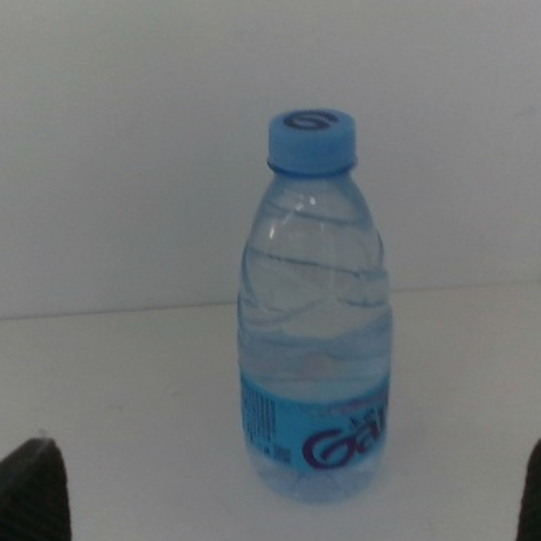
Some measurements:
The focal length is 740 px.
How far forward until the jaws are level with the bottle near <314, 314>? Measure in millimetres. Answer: about 168 millimetres
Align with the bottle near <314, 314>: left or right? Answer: right
